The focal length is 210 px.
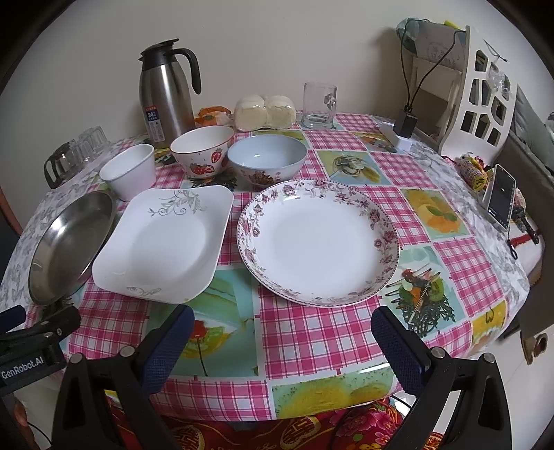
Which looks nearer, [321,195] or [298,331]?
[298,331]

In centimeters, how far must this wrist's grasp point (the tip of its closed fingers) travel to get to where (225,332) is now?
8.4

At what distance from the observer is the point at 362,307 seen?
0.197 metres

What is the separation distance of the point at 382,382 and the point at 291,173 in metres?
0.263

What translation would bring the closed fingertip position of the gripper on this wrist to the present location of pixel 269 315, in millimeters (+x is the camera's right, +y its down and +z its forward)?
(-11, 31, 64)

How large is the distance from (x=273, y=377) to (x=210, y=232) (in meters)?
0.174

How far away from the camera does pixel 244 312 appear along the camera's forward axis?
0.195 m

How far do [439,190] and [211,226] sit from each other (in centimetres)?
42.3

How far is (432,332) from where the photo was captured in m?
0.170

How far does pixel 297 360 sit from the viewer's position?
16.3 cm

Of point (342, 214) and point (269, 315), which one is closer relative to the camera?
point (269, 315)

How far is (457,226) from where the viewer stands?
272mm

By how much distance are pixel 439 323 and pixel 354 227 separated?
0.524 feet

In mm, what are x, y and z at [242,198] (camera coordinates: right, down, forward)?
(-55, -66, 297)

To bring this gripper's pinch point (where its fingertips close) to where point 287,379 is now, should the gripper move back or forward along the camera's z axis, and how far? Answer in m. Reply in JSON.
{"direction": "forward", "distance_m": 0.023}

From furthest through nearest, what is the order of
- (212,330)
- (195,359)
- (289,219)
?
(289,219) > (212,330) > (195,359)

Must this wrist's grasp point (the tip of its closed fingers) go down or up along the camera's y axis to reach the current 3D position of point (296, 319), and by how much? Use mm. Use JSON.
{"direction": "down", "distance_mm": 34}

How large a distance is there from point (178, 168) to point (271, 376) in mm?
383

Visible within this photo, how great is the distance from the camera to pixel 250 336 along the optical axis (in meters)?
0.177

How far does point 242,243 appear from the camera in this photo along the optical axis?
212mm

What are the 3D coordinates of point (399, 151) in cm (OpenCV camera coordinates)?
(28.7, -22.3, 42.0)

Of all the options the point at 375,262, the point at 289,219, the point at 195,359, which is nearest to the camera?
the point at 195,359

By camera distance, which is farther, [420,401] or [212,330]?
[212,330]

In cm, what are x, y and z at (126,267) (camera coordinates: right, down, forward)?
(-19.0, 2.9, 21.1)

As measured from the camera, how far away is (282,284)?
205 millimetres

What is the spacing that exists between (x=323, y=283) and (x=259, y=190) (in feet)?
0.564

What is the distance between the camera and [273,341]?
175mm
